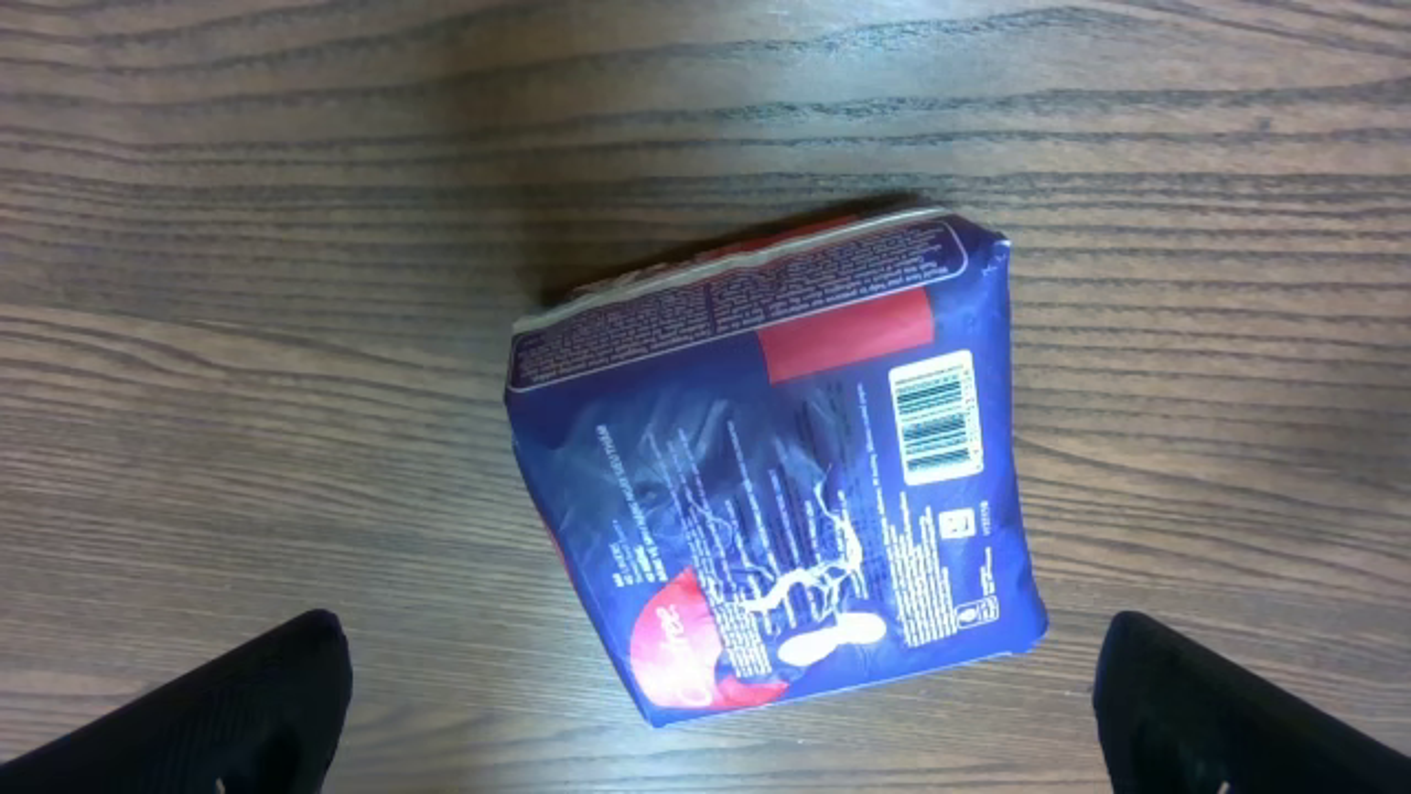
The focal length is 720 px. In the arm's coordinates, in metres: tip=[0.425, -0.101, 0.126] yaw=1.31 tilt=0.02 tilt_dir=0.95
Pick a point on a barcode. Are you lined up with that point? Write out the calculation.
Barcode: at (933, 384)
Going straight down, the gripper lands at: (697, 402)
Gap right in the picture ≈ 0.053 m
Gap up in the picture ≈ 0.004 m
Picture right, in the arm's axes = (cos(yaw), sin(yaw)) = (cos(1.31), sin(1.31)) = (0.258, 0.966)
Picture up, in the arm's axes = (-sin(yaw), cos(yaw)) = (-0.966, 0.258)
Move = gap right · picture right + gap up · picture up = 0.053 · (0.258, 0.966) + 0.004 · (-0.966, 0.258) = (0.010, 0.052) m
New position = tip + move = (0.425, -0.101) + (0.010, 0.052) = (0.435, -0.049) m
Length of the move = √(0.010² + 0.052²) = 0.053 m
Lined up (within 0.02 m)? 0.053 ≥ 0.02, so no
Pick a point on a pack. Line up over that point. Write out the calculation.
Pack: at (757, 393)
Going straight down, the gripper lands at: (697, 402)
Gap right in the picture ≈ 0.014 m
Gap up in the picture ≈ 0.003 m
Picture right, in the arm's axes = (cos(yaw), sin(yaw)) = (cos(1.31), sin(1.31)) = (0.258, 0.966)
Picture up, in the arm's axes = (-sin(yaw), cos(yaw)) = (-0.966, 0.258)
Move = gap right · picture right + gap up · picture up = 0.014 · (0.258, 0.966) + 0.003 · (-0.966, 0.258) = (0.001, 0.014) m
New position = tip + move = (0.425, -0.101) + (0.001, 0.014) = (0.426, -0.087) m
Length of the move = √(0.001² + 0.014²) = 0.014 m
Lined up already (within 0.02 m)? 0.014 < 0.02, so yes
